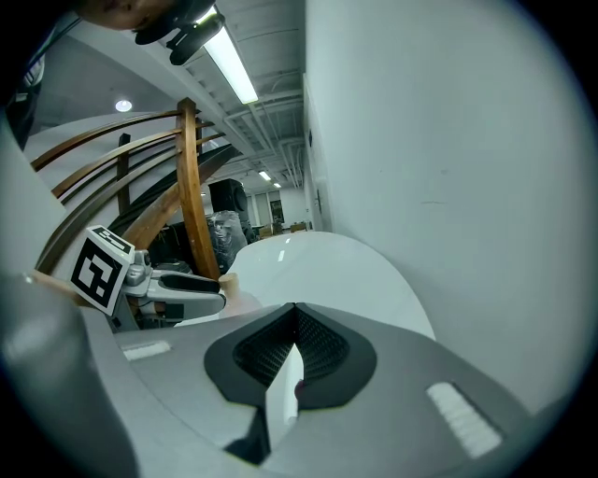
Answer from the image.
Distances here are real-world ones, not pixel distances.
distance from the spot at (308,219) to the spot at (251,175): 80.9in.
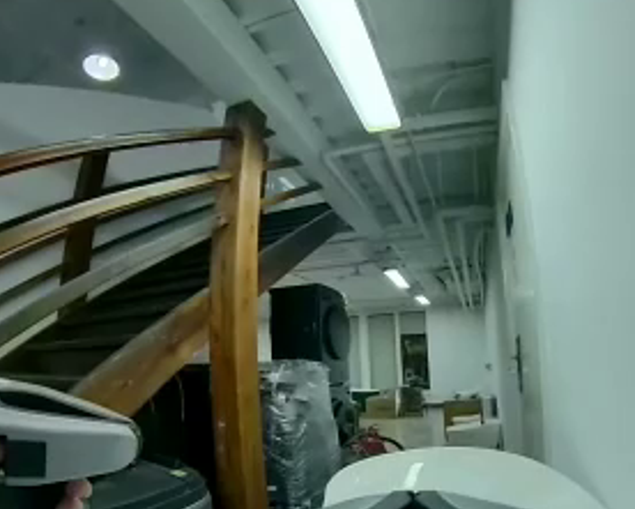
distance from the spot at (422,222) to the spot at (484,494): 99.5in.
